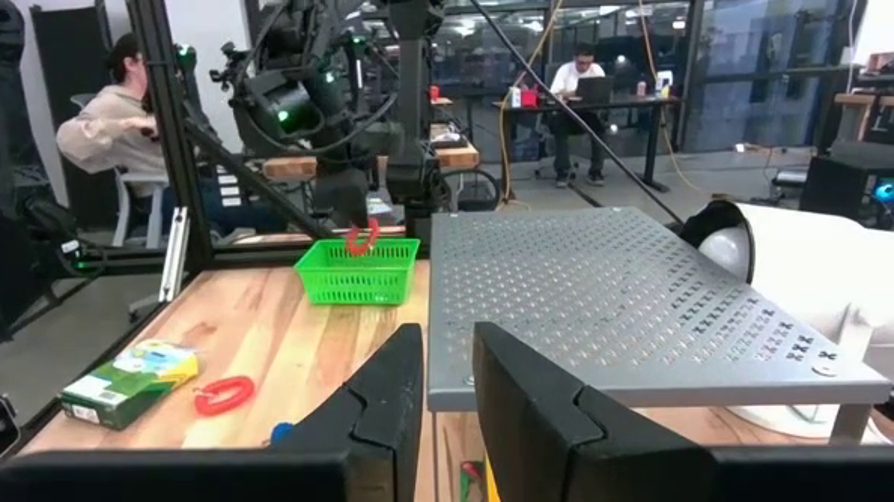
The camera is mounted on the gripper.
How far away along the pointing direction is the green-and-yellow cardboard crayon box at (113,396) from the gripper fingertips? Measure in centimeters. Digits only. 26.6
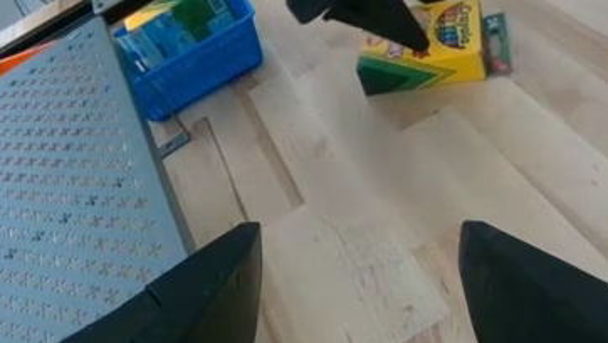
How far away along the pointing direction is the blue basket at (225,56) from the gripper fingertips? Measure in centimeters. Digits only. 40.2
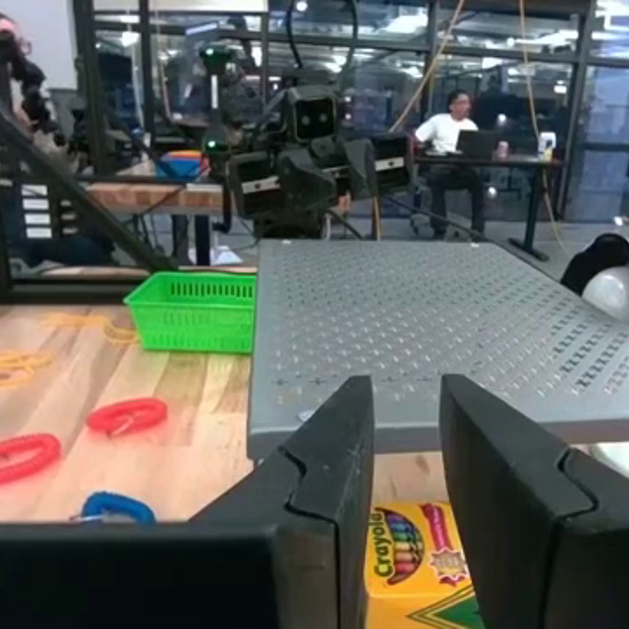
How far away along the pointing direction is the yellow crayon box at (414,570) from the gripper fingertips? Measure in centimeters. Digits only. 12.9
